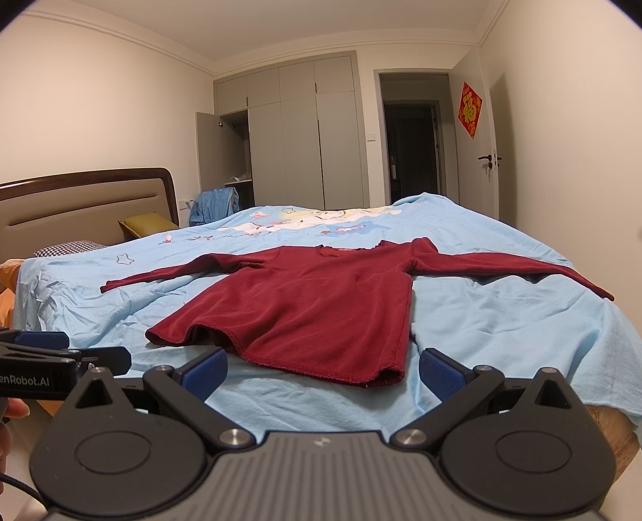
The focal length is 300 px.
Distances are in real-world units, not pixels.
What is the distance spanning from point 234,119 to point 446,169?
2.997 m

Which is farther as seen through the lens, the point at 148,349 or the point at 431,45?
the point at 431,45

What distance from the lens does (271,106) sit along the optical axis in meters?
3.033

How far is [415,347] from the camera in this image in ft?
1.018

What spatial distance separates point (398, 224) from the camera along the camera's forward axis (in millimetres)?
1071

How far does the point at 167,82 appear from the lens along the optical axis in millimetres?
2355

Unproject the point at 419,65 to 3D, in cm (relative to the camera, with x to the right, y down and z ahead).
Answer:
(104.3, -211.4, 258.8)

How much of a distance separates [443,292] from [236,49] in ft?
12.118

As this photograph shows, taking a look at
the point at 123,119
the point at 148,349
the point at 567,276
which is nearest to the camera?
the point at 148,349

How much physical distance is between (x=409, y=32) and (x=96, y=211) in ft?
11.191

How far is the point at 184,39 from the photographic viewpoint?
2289mm

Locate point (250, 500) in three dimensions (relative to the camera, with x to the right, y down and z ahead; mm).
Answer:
(-12, 41, 38)

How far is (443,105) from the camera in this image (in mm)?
3646

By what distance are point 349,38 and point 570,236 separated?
292.1 cm

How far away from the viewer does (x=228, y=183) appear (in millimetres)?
3405

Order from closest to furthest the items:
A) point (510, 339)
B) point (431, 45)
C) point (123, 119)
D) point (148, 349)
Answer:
point (510, 339) < point (148, 349) < point (123, 119) < point (431, 45)

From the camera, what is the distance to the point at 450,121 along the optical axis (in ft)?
12.086

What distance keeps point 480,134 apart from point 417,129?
2.270 metres

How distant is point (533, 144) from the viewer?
1793 mm

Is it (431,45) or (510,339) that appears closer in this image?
(510,339)

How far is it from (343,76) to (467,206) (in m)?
1.910

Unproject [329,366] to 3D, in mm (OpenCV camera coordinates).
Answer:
(8, 103, 277)

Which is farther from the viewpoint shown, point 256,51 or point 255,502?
point 256,51
